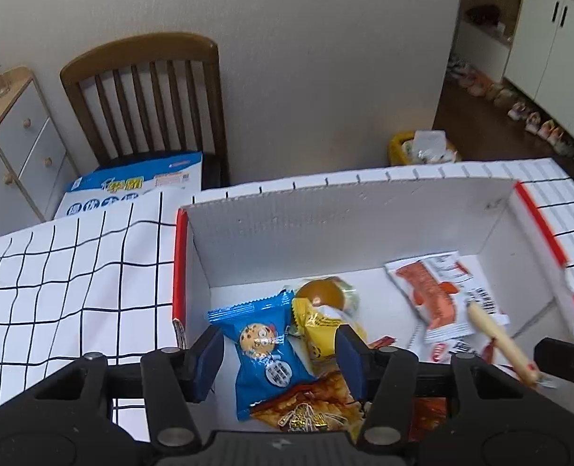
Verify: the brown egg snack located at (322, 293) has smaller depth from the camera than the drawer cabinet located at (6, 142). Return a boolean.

true

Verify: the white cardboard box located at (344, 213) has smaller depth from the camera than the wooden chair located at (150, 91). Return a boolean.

true

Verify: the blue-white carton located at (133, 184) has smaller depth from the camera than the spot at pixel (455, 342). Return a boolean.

false

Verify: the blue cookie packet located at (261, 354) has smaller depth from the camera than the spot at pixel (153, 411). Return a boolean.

false

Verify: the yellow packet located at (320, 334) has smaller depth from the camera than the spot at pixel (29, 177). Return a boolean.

true

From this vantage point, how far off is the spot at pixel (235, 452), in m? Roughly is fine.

roughly 0.05 m

